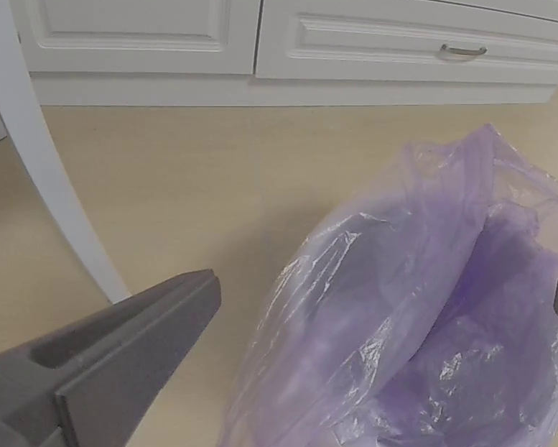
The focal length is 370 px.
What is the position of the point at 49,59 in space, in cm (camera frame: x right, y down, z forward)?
(-38.4, -22.8, 53.8)

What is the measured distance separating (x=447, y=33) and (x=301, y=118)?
0.322m

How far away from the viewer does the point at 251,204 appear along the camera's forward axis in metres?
0.585

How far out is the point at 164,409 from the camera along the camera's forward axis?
1.419 feet

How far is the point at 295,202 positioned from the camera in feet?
1.949

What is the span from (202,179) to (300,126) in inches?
8.22

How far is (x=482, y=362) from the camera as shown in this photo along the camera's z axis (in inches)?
10.67

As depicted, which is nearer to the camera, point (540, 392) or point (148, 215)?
point (540, 392)

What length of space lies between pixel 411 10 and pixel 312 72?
0.686 feet

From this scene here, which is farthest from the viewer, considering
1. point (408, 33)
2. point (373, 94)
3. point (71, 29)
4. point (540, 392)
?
point (373, 94)

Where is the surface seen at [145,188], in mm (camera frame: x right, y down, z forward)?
(-204, -45, 581)

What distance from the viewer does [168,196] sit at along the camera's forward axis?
1.898 feet

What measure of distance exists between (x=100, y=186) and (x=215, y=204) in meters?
0.178

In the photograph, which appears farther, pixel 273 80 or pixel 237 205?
pixel 273 80

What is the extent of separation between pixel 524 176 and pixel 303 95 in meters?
0.473

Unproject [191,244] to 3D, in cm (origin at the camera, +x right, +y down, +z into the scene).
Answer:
(-12.1, 3.1, 54.2)

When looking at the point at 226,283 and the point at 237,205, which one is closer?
the point at 226,283

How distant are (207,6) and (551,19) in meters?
0.684

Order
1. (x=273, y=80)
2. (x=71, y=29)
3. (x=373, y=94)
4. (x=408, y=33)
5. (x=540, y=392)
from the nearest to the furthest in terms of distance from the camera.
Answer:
(x=540, y=392), (x=71, y=29), (x=408, y=33), (x=273, y=80), (x=373, y=94)

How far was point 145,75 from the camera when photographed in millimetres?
598

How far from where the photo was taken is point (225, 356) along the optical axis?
470 millimetres

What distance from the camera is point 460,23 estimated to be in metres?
0.547

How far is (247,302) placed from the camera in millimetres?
507
